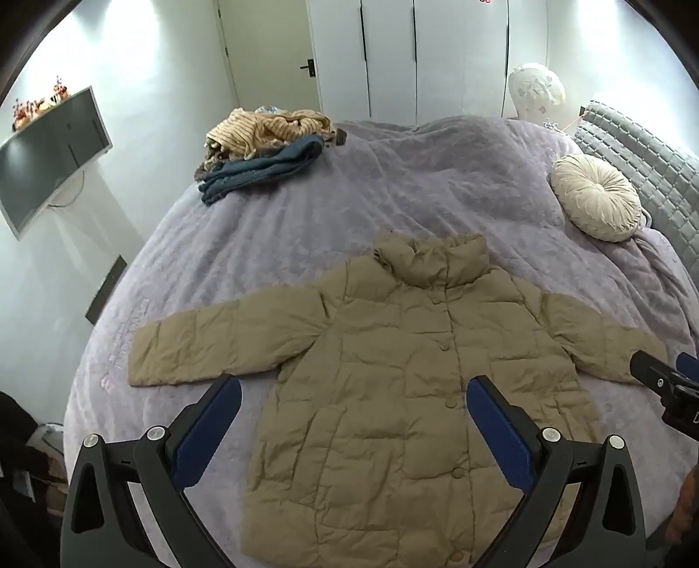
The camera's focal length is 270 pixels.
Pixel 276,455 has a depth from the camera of 32.7 centimetres.
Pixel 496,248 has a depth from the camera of 59.8 centimetres.
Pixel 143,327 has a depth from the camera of 49.3 centimetres.
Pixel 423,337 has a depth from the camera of 45.8 centimetres.
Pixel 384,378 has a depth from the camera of 40.9 centimetres.
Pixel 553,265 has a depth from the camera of 56.8 centimetres.
